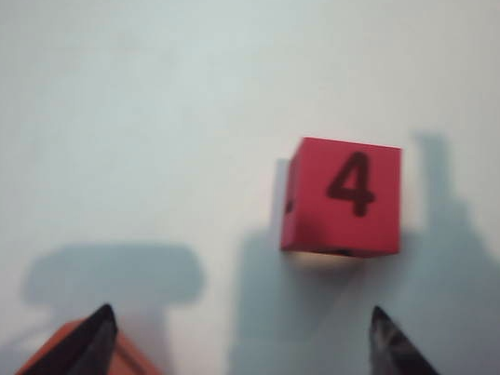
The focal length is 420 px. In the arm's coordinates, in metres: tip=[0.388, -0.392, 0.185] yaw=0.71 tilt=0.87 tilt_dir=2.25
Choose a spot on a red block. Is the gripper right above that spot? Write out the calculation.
Red block: pixel (343, 189)
Where the gripper would land: (250, 317)
Gap right in the image ≈ 0.040 m
Gap up in the image ≈ 0.056 m
Image right, in the arm's axes = (cos(yaw), sin(yaw)) = (cos(0.71), sin(0.71)) = (0.758, 0.652)
Image up, in the arm's axes = (-sin(yaw), cos(yaw)) = (-0.652, 0.758)
Move = gap right × image right + gap up × image up = 0.040 × (0.758, 0.652) + 0.056 × (-0.652, 0.758) = (-0.006, 0.069) m
Goal = tip + move = (0.388, -0.392) + (-0.006, 0.069) = (0.382, -0.323) m
Distance to move = √((-0.006)² + 0.069²) = 0.069 m
Lined up (within 0.02 m)? 0.069 ≥ 0.02, so no
